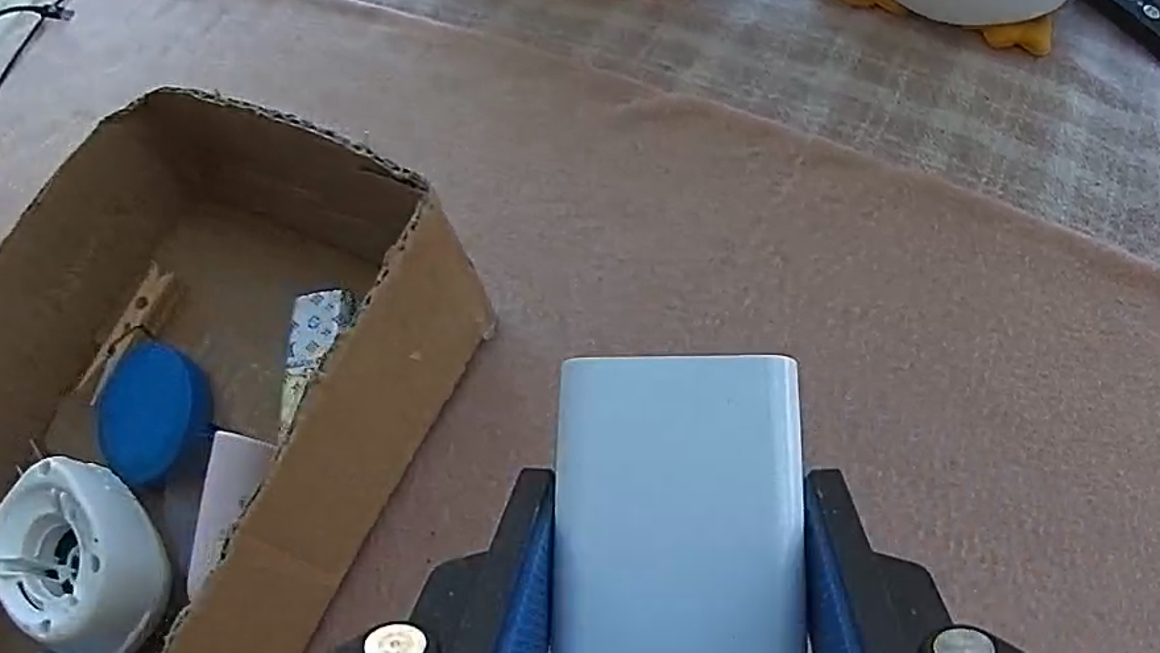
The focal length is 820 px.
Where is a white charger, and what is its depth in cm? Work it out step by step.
Position in the image: (676, 451)
Opposite edges: (554, 523), (803, 523)
Size in pixels = 803 - 554 = 249 px
True size ≈ 3.3 cm
Depth = focal length · true size / size in pixels = 820 · 3.3 / 249 = 10.9 cm
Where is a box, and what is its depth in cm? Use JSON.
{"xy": [252, 207], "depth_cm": 28.7}
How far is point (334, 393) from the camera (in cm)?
18.3
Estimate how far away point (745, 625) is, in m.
0.10
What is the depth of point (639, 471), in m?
0.11
